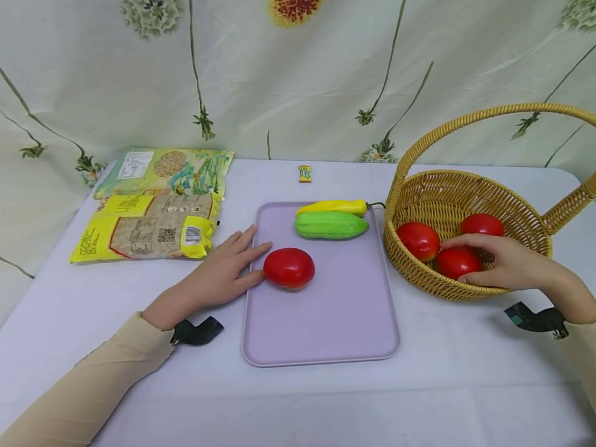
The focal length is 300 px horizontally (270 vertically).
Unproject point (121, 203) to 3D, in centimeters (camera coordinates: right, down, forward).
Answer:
(-28.9, -3.7, 53.6)

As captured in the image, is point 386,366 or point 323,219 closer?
point 386,366

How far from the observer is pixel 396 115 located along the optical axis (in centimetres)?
52.9

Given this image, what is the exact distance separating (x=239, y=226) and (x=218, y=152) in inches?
8.12

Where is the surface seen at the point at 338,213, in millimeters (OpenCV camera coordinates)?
(70, -19, 507)

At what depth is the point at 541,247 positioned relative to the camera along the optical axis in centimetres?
42.0

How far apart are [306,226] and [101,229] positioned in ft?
1.04

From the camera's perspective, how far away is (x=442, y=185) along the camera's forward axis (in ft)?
1.75

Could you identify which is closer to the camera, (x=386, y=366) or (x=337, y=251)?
(x=386, y=366)

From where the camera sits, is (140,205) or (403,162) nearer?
(403,162)

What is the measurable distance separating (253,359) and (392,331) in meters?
0.19

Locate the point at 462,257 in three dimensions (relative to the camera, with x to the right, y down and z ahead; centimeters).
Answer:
(24.0, 5.5, 41.4)

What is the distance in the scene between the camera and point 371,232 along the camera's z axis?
521 millimetres

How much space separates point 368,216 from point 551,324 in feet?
1.03

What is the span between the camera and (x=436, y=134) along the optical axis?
31.8 centimetres

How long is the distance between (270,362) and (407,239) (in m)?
0.28

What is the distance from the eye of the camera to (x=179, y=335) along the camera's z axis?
398mm

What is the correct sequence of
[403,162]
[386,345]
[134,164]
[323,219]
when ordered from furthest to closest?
[134,164] > [323,219] > [386,345] > [403,162]

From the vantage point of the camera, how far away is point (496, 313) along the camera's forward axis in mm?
427

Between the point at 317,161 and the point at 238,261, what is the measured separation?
0.32 meters

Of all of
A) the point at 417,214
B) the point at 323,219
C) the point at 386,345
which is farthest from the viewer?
the point at 417,214

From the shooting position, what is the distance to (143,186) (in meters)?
0.59

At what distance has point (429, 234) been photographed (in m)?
0.45
